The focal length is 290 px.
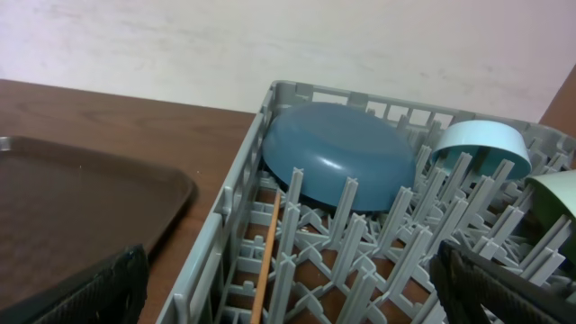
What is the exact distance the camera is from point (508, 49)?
542 mm

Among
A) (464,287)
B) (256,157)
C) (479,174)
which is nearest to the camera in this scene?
(464,287)

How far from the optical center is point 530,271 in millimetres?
246

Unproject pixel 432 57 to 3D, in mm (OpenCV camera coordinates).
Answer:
(279, -197, 550)

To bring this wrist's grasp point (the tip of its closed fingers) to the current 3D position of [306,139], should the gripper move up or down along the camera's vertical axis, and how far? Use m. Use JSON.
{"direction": "up", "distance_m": 0.058}

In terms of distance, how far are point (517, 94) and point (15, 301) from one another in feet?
2.64

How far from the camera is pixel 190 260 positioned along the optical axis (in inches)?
6.74

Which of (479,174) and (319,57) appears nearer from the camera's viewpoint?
(479,174)

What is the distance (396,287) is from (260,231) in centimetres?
14.7

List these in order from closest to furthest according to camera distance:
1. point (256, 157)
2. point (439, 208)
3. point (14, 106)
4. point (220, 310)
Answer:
point (220, 310)
point (256, 157)
point (439, 208)
point (14, 106)

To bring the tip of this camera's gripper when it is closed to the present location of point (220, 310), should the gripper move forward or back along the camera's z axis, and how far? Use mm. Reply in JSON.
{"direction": "forward", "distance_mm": 134}

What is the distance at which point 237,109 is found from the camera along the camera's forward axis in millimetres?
605

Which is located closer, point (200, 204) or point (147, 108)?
point (200, 204)

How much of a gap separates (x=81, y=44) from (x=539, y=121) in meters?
0.94

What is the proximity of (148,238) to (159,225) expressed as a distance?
18 millimetres

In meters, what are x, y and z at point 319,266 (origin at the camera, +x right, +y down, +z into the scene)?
(0.034, 0.105, 0.290)

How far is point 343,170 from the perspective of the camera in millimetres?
304

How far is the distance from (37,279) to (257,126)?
24.8 cm

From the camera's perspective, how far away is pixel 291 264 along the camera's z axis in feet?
0.62

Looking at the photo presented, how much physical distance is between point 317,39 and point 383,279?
1.391 feet

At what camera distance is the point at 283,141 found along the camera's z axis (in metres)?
0.34

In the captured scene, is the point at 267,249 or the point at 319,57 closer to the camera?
the point at 267,249

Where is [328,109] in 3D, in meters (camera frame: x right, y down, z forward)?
(0.061, -0.072, 0.407)

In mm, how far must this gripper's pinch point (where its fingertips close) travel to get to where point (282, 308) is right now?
138

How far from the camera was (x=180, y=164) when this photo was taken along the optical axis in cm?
41.8

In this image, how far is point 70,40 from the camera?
54.2 cm

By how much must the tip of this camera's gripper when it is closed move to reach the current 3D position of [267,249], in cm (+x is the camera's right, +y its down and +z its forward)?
(-1.7, 5.2, 19.0)
